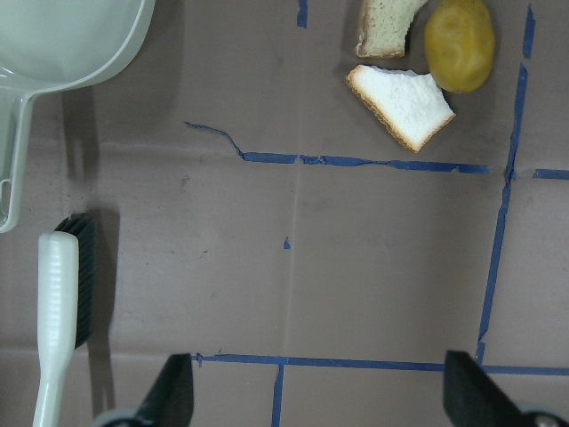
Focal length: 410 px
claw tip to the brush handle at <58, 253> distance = 342 millimetres
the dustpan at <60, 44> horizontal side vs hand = left
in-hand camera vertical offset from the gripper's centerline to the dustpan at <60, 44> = up by 201 millimetres
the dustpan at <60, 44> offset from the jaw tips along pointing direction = 287 millimetres
